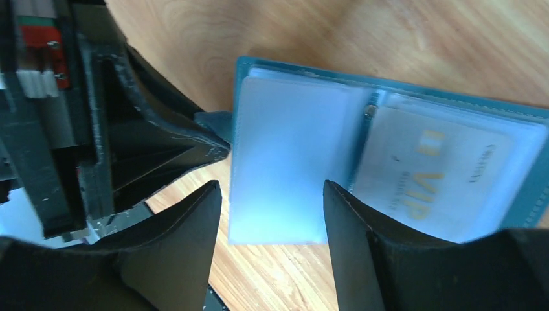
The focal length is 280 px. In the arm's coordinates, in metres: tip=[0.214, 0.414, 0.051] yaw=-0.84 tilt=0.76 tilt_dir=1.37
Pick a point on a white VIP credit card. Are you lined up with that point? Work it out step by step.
White VIP credit card: at (435, 162)
Spot straight below the gripper: (274, 178)
Offset right in the image ≈ 0.079 m
Offset up in the image ≈ 0.019 m
Image right, in the arm's axes = (cos(yaw), sin(yaw)) = (cos(-0.84), sin(-0.84)) = (0.667, -0.745)
Image up, in the arm's axes = (-sin(yaw), cos(yaw)) = (0.745, 0.667)
Move = offset right × image right + offset up × image up = 0.079 × (0.667, -0.745) + 0.019 × (0.745, 0.667) = (0.067, -0.046) m
Goal = tip + move = (0.214, 0.414) + (0.067, -0.046) = (0.281, 0.368) m
Distance to move = √(0.067² + (-0.046)²) = 0.081 m
Lined up (within 0.02 m)? 0.081 ≥ 0.02, so no
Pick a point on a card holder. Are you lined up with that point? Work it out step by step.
Card holder: at (401, 139)
Spot straight below the gripper: (274, 178)
Offset right in the image ≈ 0.064 m
Offset up in the image ≈ 0.028 m
Image right, in the arm's axes = (cos(yaw), sin(yaw)) = (cos(-0.84), sin(-0.84)) = (0.667, -0.745)
Image up, in the arm's axes = (-sin(yaw), cos(yaw)) = (0.745, 0.667)
Move = offset right × image right + offset up × image up = 0.064 × (0.667, -0.745) + 0.028 × (0.745, 0.667) = (0.064, -0.029) m
Goal = tip + move = (0.214, 0.414) + (0.064, -0.029) = (0.278, 0.385) m
Distance to move = √(0.064² + (-0.029)²) = 0.070 m
Lined up (within 0.02 m)? 0.070 ≥ 0.02, so no
